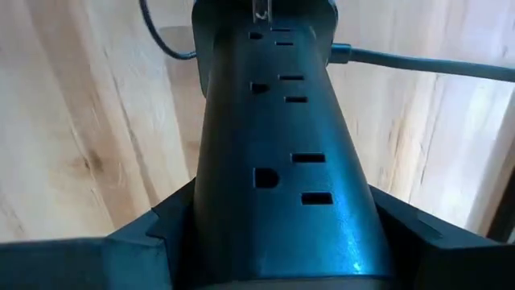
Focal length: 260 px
Question: Lateral offset, tool tip to the dark power strip at (277, 161) (cm)? Leave out the unit. Positive means right.
Answer: -0.5

